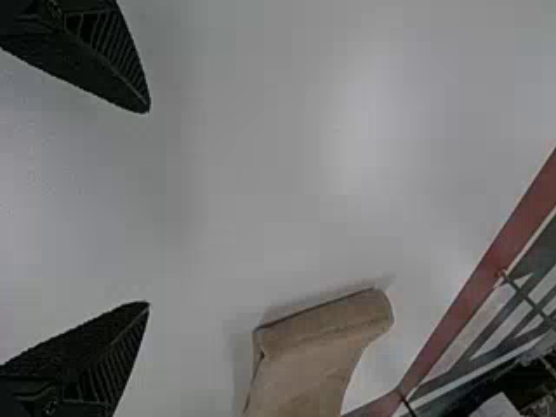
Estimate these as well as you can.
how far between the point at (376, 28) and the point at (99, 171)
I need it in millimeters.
190 millimeters.
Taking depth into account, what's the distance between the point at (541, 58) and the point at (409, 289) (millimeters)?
333 millimeters.
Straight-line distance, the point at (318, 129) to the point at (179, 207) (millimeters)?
113 millimeters.
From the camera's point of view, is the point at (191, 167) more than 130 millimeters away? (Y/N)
Y.
